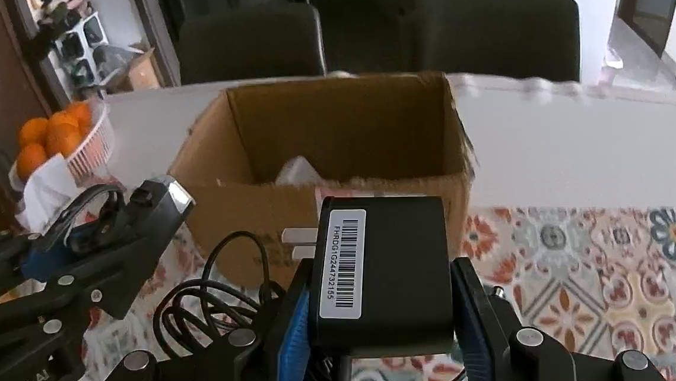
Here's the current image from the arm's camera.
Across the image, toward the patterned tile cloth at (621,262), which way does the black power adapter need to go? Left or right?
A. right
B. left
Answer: A
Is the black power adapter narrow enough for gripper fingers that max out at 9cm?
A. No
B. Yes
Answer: B
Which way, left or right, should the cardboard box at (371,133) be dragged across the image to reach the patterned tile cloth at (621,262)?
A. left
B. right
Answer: B
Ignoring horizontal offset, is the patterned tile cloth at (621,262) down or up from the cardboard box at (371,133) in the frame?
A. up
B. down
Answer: B
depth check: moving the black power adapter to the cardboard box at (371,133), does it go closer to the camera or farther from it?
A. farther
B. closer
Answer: A
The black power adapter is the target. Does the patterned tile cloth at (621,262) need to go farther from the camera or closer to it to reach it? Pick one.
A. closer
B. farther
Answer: A
